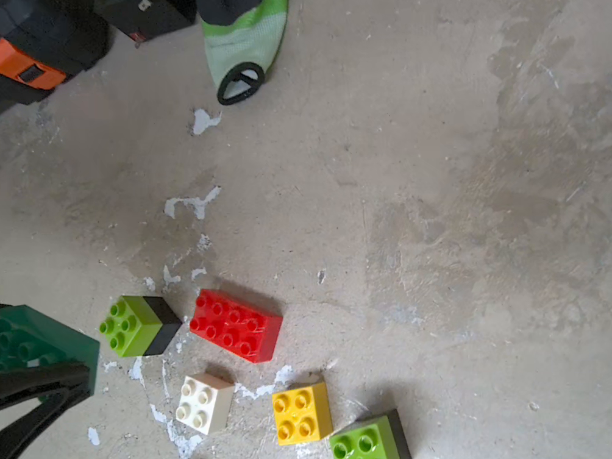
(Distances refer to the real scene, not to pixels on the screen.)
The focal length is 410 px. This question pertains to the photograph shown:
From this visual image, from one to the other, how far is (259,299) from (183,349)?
0.082m

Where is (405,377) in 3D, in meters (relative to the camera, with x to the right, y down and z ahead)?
(0.064, 0.088, 0.250)

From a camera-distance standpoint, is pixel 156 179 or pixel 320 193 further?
pixel 156 179

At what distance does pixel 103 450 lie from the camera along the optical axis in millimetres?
369

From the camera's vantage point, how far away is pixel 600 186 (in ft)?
0.706

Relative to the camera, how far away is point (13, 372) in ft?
0.644

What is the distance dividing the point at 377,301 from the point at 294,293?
64 mm

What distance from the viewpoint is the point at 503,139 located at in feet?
0.807

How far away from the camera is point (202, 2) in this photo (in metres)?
0.373

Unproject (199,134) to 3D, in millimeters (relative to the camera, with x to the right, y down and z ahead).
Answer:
(-87, -73, 371)

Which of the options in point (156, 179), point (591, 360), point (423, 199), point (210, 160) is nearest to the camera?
point (591, 360)

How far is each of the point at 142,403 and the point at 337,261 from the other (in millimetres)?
209

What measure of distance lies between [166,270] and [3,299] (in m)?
0.225

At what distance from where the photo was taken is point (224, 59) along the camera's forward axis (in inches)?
13.62

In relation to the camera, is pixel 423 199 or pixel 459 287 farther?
pixel 423 199

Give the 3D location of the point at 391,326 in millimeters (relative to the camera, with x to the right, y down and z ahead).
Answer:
(57, 60, 261)

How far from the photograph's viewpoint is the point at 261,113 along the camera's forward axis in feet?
1.122

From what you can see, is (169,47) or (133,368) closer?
(133,368)

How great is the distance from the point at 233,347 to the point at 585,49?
284 mm

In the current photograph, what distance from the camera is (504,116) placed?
0.248 m

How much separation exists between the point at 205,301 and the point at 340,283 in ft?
0.329

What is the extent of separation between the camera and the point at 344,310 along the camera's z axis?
0.916 ft

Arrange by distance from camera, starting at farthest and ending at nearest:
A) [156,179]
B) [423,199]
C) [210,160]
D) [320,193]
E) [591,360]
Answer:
[156,179], [210,160], [320,193], [423,199], [591,360]
